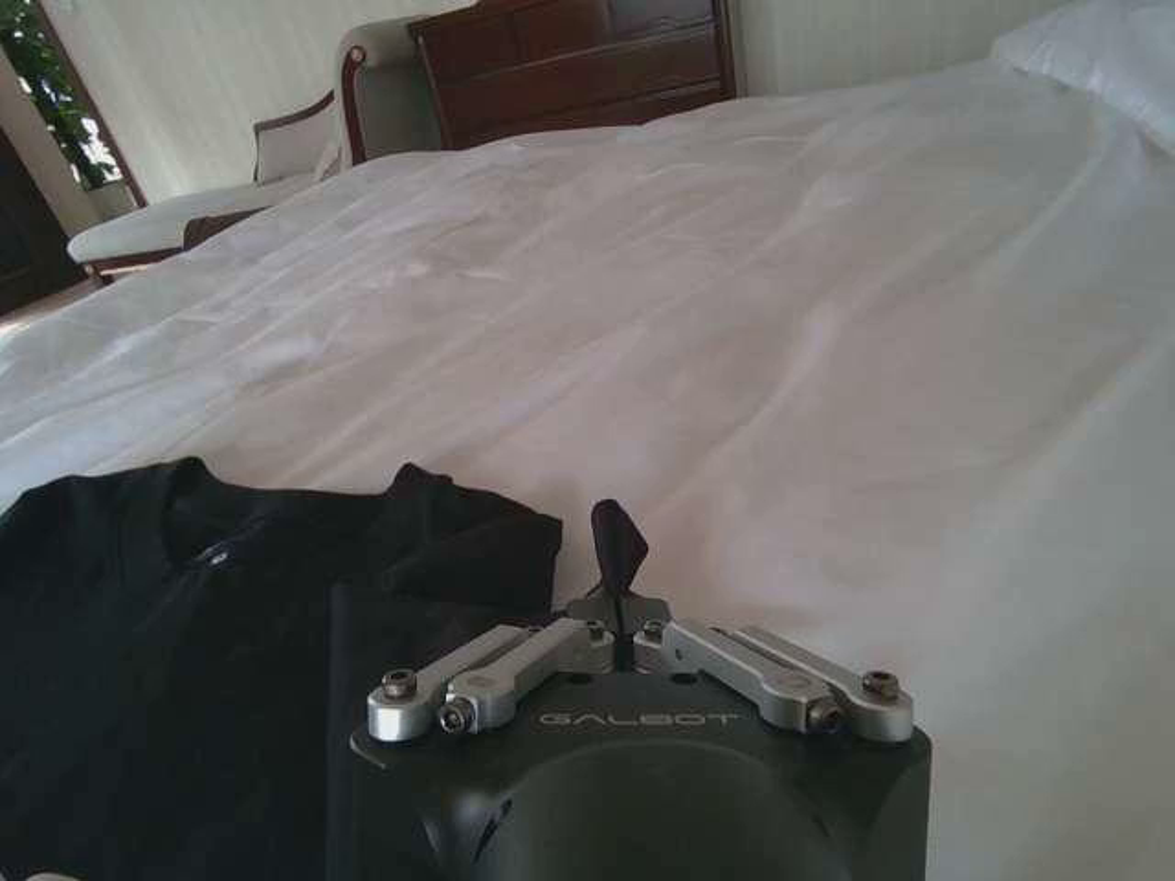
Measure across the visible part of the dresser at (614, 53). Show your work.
Actual span ≈ 114.0 cm
Endpoints: (428, 80), (730, 37)
Apparent span = √((730 - 428)² + (80 - 37)²) = 305 px
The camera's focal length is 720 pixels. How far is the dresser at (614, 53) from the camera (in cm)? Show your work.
Depth = focal length × actual span / apparent span = 720 × 114.0 / 305 = 269.1 cm
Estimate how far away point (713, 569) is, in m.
0.293
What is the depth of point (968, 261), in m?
0.441
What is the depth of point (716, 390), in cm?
39.3
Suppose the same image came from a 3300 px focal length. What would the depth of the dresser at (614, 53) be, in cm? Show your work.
Depth = focal length × actual span / apparent span = 3300 × 114.0 / 305 = 1233.4 cm
